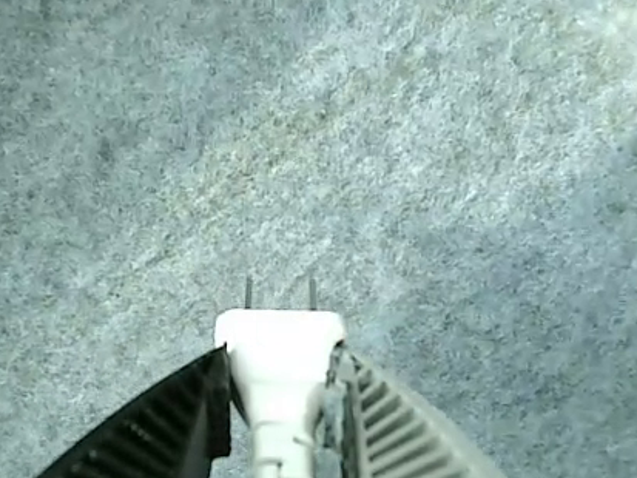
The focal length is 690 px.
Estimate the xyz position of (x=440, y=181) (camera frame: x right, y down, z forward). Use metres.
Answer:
(0.033, -0.016, 0.193)

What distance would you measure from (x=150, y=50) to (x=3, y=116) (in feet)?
0.153

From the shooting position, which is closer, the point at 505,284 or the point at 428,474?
the point at 428,474

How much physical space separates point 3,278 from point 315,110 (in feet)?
0.352

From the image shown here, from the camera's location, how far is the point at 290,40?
0.183 metres

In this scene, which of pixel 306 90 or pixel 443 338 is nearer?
pixel 306 90

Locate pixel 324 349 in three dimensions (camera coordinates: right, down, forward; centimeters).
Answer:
(0.1, 1.9, 12.1)

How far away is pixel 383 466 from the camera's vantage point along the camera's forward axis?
0.311 ft

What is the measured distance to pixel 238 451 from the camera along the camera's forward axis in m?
0.224

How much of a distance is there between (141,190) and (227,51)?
4.6 cm

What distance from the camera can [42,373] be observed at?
0.217 metres

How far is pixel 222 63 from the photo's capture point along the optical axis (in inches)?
7.31

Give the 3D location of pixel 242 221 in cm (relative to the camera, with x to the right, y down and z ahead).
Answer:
(-2.2, -0.5, 19.9)

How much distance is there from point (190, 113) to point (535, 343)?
0.392 ft

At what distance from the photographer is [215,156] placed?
193 mm

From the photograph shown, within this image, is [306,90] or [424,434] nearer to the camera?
[424,434]

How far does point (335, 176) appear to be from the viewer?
0.194 m

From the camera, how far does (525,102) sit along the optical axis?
0.187 metres

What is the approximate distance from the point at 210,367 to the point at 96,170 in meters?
0.100

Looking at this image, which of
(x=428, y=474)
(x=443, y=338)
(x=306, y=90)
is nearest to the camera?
(x=428, y=474)

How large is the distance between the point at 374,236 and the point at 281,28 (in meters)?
0.062

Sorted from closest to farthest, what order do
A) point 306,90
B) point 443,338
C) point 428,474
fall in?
1. point 428,474
2. point 306,90
3. point 443,338

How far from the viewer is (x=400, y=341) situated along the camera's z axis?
209 mm
